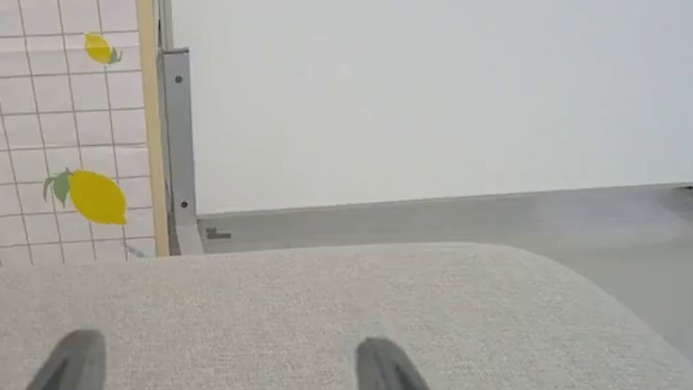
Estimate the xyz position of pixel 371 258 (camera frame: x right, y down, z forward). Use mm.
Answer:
(19, 47, 484)

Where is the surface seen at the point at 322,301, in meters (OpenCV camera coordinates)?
(-0.014, 0.069, 0.419)

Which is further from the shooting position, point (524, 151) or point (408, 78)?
point (524, 151)

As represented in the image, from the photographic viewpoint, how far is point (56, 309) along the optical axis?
37.7cm

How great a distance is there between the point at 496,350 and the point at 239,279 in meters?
0.168

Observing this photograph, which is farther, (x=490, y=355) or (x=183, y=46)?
(x=183, y=46)

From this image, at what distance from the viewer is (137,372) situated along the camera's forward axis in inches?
12.87

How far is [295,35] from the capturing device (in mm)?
1084

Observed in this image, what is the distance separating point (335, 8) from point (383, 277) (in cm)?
71.6

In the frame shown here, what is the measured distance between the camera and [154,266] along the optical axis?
17.42 inches

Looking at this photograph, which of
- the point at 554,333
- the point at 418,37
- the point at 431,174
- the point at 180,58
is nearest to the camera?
the point at 554,333

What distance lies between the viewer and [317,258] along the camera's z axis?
1.571ft

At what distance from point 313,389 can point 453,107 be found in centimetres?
93.5

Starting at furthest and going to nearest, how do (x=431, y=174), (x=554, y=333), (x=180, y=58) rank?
(x=431, y=174)
(x=180, y=58)
(x=554, y=333)

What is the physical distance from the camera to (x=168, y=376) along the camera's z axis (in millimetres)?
328

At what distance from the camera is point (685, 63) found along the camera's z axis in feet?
4.281

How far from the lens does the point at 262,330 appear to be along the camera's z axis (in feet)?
1.242

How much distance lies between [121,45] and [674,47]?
0.953 m

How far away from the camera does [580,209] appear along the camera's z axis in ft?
5.051

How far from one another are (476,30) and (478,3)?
0.138 feet

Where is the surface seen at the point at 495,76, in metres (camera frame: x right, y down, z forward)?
(0.245, -0.195, 1.212)

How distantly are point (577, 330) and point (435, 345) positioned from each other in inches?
3.95
